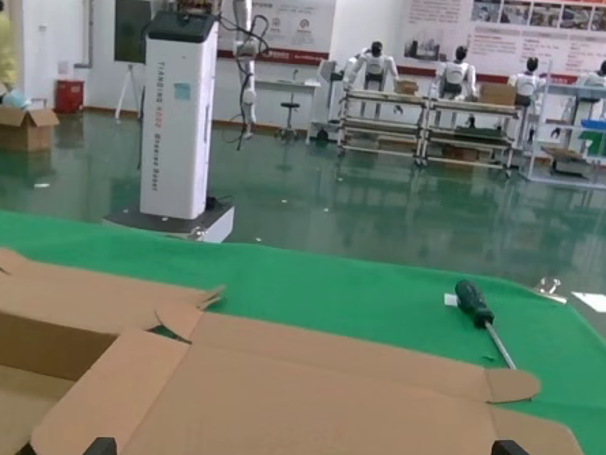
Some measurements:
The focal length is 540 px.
What depth would a depth sensor at the camera report for pixel (198, 155)? Answer: 2.52 metres
I'd like the distance from the camera to the screwdriver at (475, 307). Answer: 0.65 metres
If I'm looking through this camera, how far away is pixel (219, 211)? Answer: 2.75 metres
